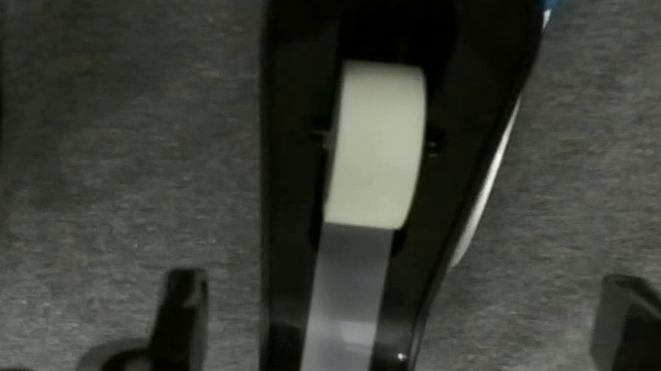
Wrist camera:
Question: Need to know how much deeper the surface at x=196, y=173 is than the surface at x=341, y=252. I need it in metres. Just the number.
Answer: 0.051

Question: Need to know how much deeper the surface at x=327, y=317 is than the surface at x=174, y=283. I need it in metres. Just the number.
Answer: 0.053

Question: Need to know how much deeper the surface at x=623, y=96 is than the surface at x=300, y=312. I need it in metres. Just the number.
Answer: 0.039

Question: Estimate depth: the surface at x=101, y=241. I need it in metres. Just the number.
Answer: 0.251

